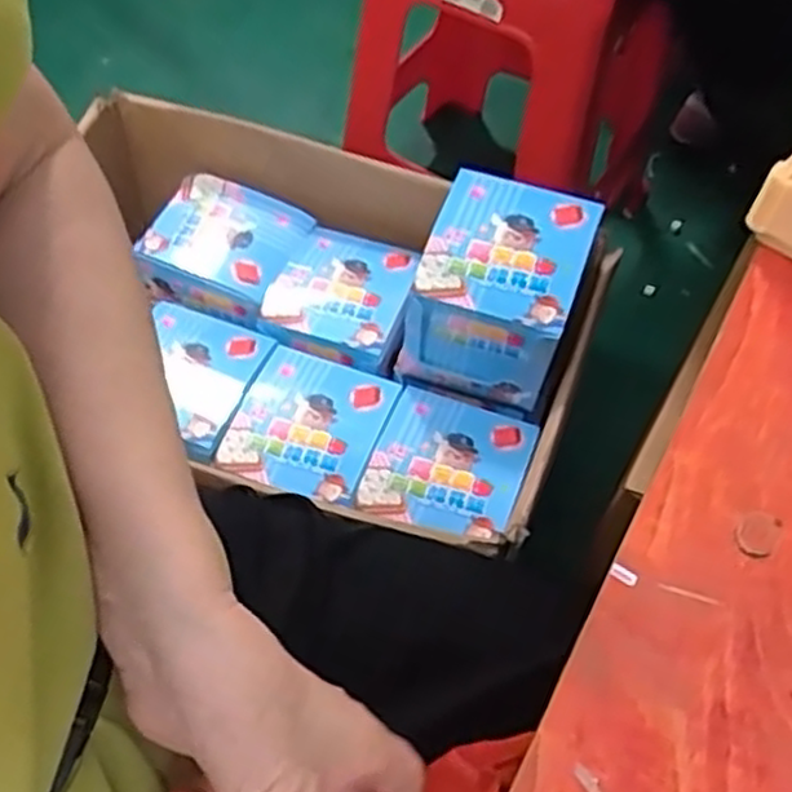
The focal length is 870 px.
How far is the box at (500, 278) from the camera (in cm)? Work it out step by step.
Edges: (527, 184), (462, 396)
True size ≈ 21.8 cm
Size in the image = √((527 − 462)² + (396 − 184)²) = 222 px
Distance from the camera = focal length × true size ÷ size in the image = 870 × 21.8 ÷ 222 = 85.4 cm
